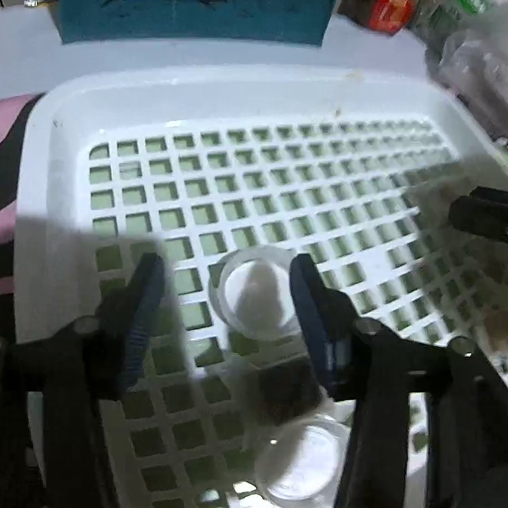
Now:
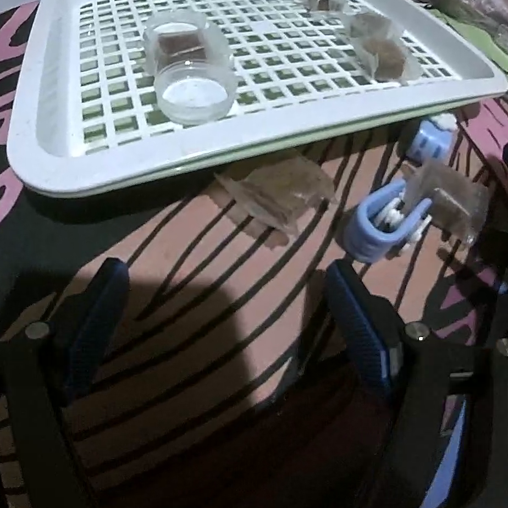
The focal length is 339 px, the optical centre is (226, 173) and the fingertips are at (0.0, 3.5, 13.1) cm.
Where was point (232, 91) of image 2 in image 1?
[345, 437]
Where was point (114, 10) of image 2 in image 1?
[146, 169]
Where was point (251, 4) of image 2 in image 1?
[344, 173]
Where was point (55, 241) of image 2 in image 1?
out of view
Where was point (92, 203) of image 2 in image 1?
out of view
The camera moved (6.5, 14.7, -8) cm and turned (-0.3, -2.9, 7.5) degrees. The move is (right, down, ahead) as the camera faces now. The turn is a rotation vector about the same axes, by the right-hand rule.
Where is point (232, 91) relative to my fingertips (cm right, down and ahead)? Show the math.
In image 1: (345, 437)
Lens distortion: too large to triangulate
Depth by eye ≈ 17.3 cm
Right of the camera = (x - centre x) × depth / focal length = (232 - 226) × 17.3 / 339 = 0.3 cm
Down from the camera = (y - centre y) × depth / focal length = (91 - 173) × 17.3 / 339 = -4.2 cm
From the fingertips = (right, down, depth) - fingertips = (0.3, -4.2, 17.3) - (0.0, 3.5, 13.1) = (0.3, -7.7, 4.2) cm
Between the fingers? no
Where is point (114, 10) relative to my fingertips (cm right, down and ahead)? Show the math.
In image 1: (146, 169)
Lens distortion: too large to triangulate
Depth by eye ≈ 24.9 cm
Right of the camera ≈ -9.4 cm
Down from the camera ≈ -13.7 cm
From the fingertips = (right, down, depth) - fingertips = (-9.4, -13.7, 24.9) - (0.0, 3.5, 13.1) = (-9.4, -17.2, 11.8) cm
Between the fingers? no
